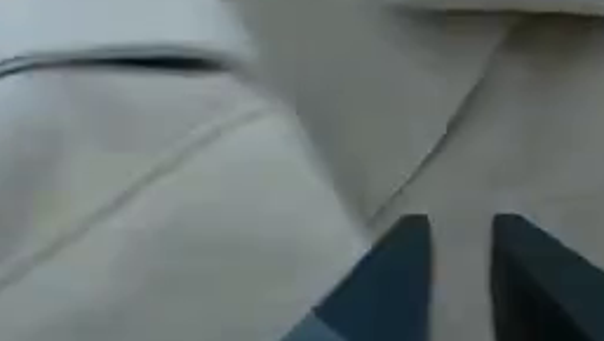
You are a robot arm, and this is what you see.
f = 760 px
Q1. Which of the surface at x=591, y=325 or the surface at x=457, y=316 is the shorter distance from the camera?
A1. The surface at x=591, y=325

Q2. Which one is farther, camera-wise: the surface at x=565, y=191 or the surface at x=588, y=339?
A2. The surface at x=565, y=191

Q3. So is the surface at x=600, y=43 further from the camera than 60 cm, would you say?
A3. No

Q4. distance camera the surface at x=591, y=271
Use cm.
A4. 8.2 cm

